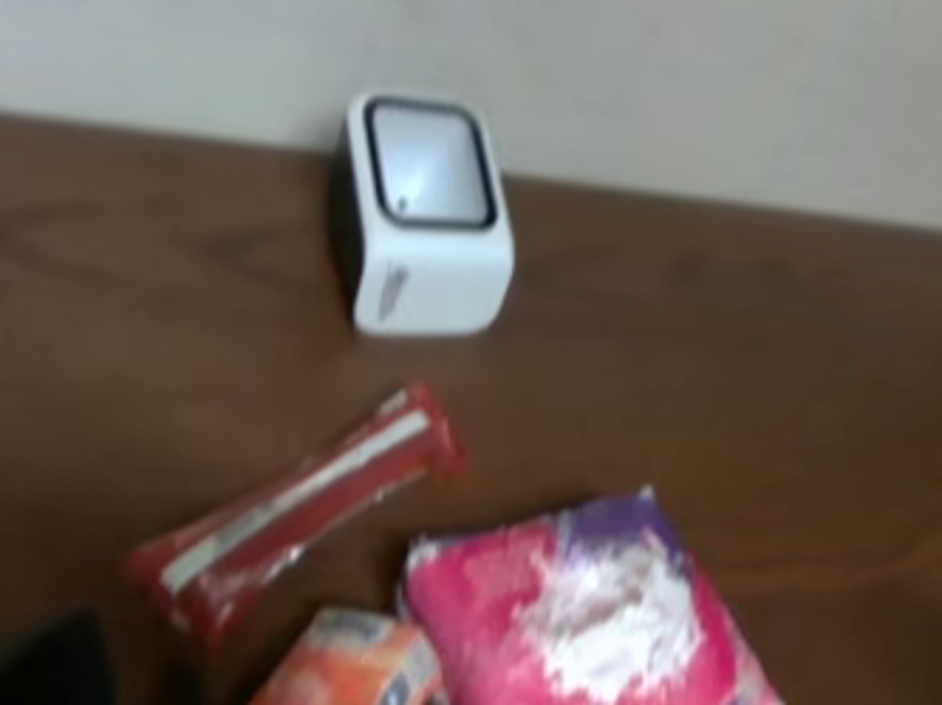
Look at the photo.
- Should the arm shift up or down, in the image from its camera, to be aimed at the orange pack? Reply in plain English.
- Per the wrist feed, pointing the jaws at the orange pack needs a move down.
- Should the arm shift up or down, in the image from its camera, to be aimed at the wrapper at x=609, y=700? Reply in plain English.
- Per the wrist feed, pointing the jaws at the wrapper at x=609, y=700 needs a move down.
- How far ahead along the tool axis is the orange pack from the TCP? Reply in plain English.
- The axial distance from the jaws to the orange pack is 17.2cm.
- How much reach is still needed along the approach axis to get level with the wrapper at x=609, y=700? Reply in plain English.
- The approach depth from the fingertips to the wrapper at x=609, y=700 is about 18.1cm.
